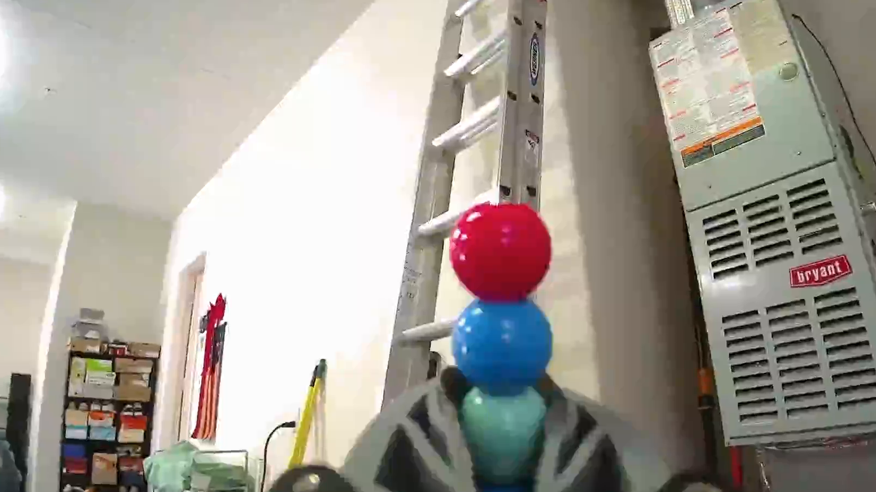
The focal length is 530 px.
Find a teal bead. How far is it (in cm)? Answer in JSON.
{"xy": [502, 429], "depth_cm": 10.1}
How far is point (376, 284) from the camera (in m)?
2.03
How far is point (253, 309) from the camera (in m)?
2.90
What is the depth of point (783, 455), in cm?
108.8
